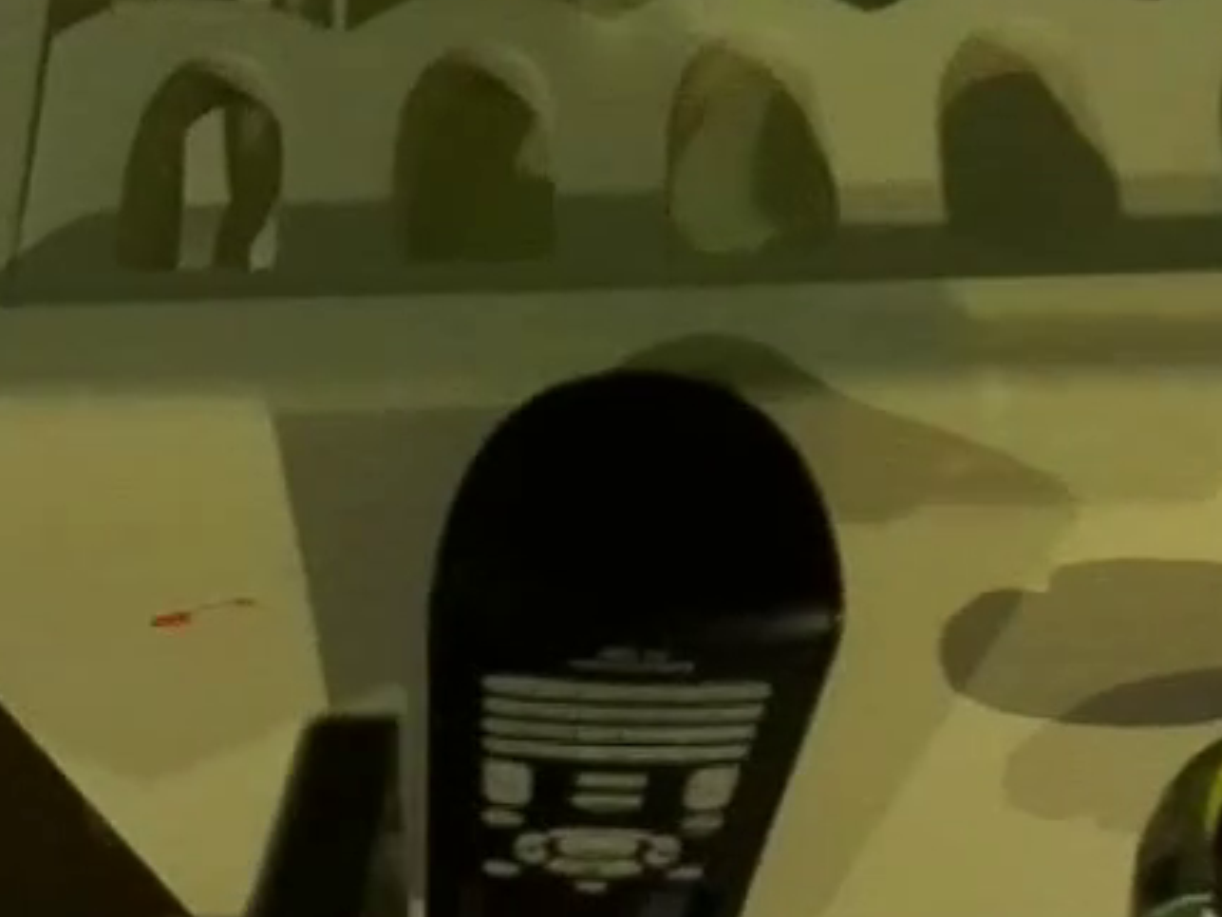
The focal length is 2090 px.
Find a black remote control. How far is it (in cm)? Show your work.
Pixel: (636, 599)
Edges: (431, 681), (821, 686)
Span in the image = √((821 − 431)² + (686 − 681)²) = 390 px
Physical span ≈ 5.0 cm
Distance from the camera = focal length × physical span ÷ span in the image = 2090 × 5.0 ÷ 390 = 26.8 cm
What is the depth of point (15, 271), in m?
0.297
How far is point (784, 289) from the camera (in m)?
0.259
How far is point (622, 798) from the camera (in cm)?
30.9
